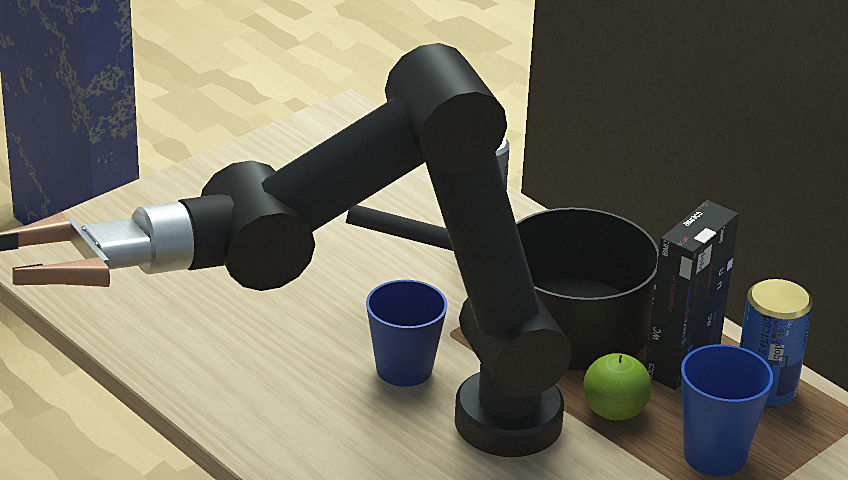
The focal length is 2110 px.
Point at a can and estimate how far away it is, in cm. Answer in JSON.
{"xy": [778, 333], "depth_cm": 212.5}
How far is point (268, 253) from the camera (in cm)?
189.0
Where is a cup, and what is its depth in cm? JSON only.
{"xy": [722, 406], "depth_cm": 202.6}
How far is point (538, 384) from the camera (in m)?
2.068
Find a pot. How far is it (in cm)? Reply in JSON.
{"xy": [571, 269], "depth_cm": 234.8}
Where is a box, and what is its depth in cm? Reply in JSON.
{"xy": [690, 289], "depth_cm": 213.1}
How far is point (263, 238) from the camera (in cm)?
187.9
